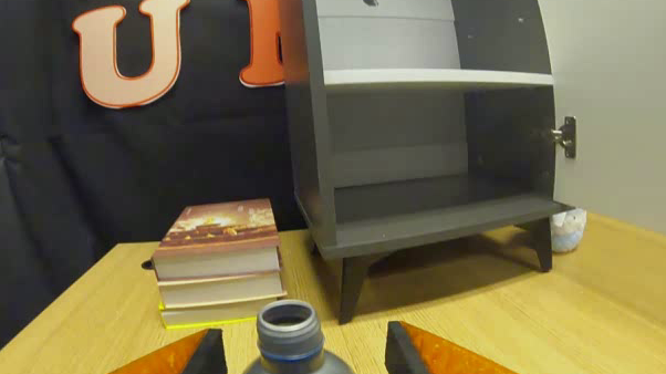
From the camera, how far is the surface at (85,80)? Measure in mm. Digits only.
672

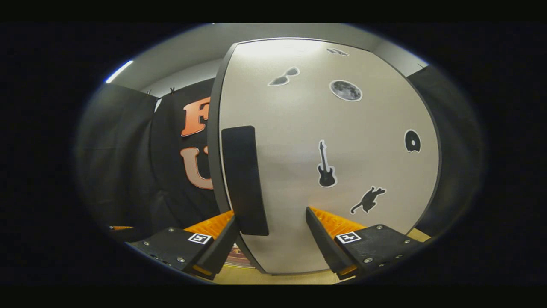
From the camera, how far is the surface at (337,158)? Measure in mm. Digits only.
152

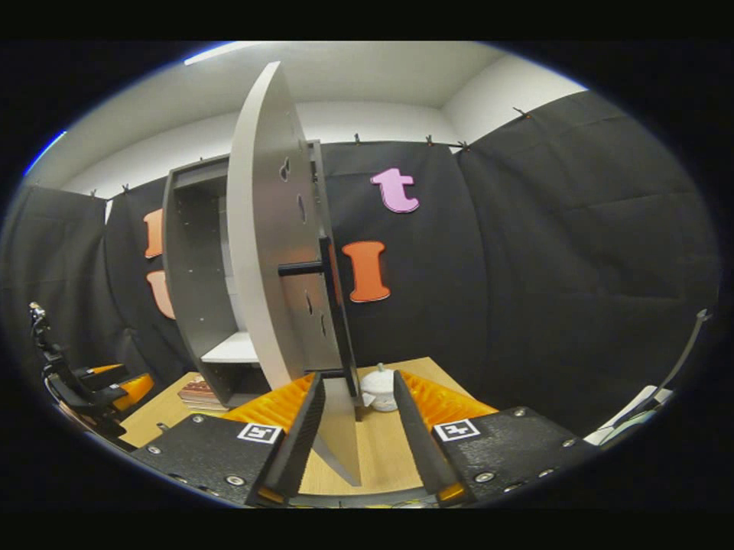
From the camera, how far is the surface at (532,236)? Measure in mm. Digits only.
896

